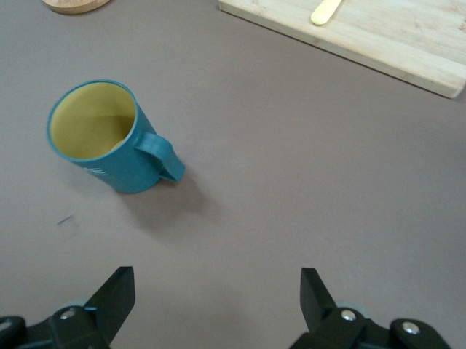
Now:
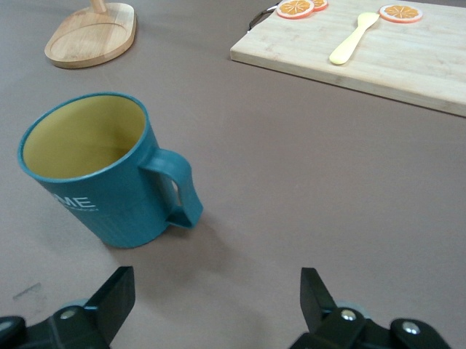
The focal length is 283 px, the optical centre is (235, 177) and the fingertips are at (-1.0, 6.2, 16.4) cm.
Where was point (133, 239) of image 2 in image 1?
[135, 188]
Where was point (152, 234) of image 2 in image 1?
[148, 184]
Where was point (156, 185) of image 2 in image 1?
[148, 155]
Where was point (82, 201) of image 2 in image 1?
[96, 170]
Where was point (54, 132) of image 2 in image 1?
[68, 112]
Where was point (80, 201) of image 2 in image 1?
[94, 170]
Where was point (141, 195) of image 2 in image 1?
[137, 163]
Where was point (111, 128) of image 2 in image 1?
[110, 103]
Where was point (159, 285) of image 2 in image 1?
[155, 220]
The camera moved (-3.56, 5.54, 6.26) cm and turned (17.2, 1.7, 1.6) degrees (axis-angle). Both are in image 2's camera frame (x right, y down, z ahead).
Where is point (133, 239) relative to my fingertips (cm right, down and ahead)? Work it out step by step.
Match in image 1: (135, 188)
Lens distortion: small
Without the rotation = (135, 188) rotated by (-17.2, -1.7, -1.6) degrees = (121, 281)
Parallax in y = 281 − 239 = 42 px
Pixels from centre = 281 − 177 = 104 px
Depth = (focal length × move down − pixels from centre × move ahead) ÷ parallax = (283 × 5.54 − 104 × 6.26) ÷ 42 = (1567.82 − 651.04) ÷ 42 = 916.78 ÷ 42 = 21.8 cm
Right of the camera = (x − centre x) × depth ÷ focal length = (133 − 235) × 21.8 ÷ 283 = -7.9 cm
Down from the camera = (y − centre y) × depth ÷ focal length = (239 − 177) × 21.8 ÷ 283 = 4.8 cm
Offset = (right, down, depth) − fingertips = (-7.9, 4.8, 21.8) − (-1.0, 6.2, 16.4) = (-6.9, -1.4, 5.4) cm
Is that point where the fingertips would close? no
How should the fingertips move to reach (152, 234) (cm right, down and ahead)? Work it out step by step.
Match in image 1: (148, 184)
Lens distortion: small
Without the rotation = (148, 184) rotated by (-17.2, -1.7, -1.6) degrees = (135, 276)
Parallax in y = 276 − 234 = 42 px
Pixels from centre = 276 − 177 = 99 px
Depth = (focal length × move down − pixels from centre × move ahead) ÷ parallax = (283 × 5.54 − 99 × 6.26) ÷ 42 = (1567.82 − 619.74) ÷ 42 = 948.08 ÷ 42 = 22.6 cm
Right of the camera = (x − centre x) × depth ÷ focal length = (152 − 235) × 22.6 ÷ 283 = -6.6 cm
Down from the camera = (y − centre y) × depth ÷ focal length = (234 − 177) × 22.6 ÷ 283 = 4.6 cm
Offset = (right, down, depth) − fingertips = (-6.6, 4.6, 22.6) − (-1.0, 6.2, 16.4) = (-5.6, -1.6, 6.2) cm
Is that point where the fingertips would close? no
